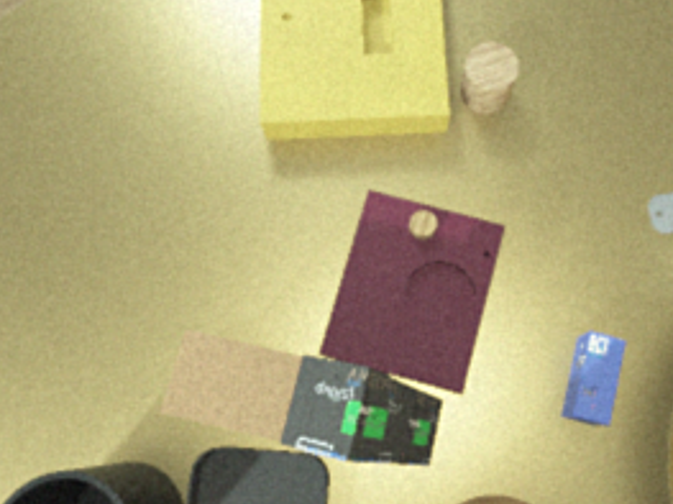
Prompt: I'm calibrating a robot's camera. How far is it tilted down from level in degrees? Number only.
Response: 74

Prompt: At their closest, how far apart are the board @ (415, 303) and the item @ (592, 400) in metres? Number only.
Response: 0.062

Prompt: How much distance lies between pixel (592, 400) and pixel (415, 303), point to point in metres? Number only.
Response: 0.122

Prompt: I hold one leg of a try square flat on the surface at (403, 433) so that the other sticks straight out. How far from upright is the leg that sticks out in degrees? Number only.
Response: 70

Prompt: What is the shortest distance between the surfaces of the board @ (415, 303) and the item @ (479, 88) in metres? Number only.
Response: 0.078

